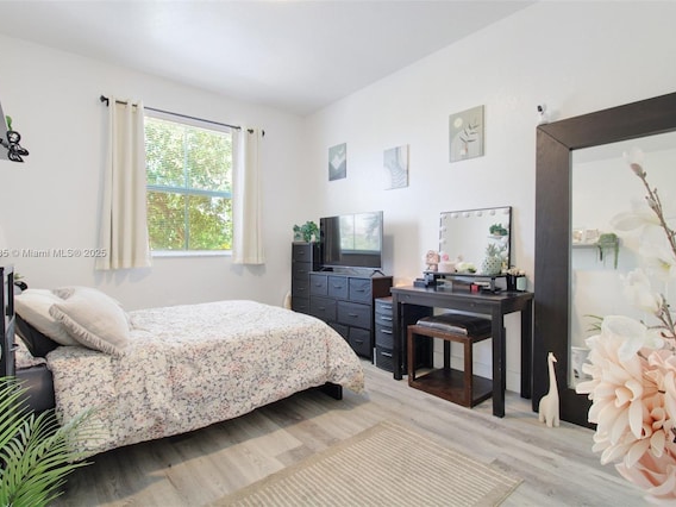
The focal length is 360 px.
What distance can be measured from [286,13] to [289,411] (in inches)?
118

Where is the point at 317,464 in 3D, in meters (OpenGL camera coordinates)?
(-0.11, -1.11, -1.87)

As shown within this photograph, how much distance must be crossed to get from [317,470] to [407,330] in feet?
5.08

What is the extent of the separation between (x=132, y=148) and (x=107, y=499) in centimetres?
314

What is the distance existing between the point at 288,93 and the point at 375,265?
2332 mm

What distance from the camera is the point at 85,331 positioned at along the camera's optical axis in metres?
1.74

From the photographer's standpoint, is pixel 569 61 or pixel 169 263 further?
pixel 169 263

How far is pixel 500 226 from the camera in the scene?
2942 millimetres

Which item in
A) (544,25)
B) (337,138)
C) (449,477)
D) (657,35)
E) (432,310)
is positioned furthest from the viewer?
(337,138)

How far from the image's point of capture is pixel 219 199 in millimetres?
4399

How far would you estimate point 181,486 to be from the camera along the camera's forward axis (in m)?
1.71

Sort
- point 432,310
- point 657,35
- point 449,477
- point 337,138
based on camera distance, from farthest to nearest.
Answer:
point 337,138
point 432,310
point 657,35
point 449,477

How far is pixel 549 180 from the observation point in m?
2.53

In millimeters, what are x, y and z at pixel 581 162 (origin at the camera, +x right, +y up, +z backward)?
(1644, 615, -2428)

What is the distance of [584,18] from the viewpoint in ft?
8.15

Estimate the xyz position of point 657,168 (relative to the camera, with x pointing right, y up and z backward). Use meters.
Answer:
(1.84, 0.49, -2.07)

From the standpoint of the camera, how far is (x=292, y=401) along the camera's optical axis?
2.64 metres

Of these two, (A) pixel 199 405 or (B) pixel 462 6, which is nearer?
(A) pixel 199 405

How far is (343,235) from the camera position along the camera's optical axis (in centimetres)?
410

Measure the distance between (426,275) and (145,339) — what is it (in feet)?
7.25

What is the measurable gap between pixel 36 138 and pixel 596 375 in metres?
4.26

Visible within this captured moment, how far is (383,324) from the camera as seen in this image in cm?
337

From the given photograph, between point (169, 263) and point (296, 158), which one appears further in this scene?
point (296, 158)
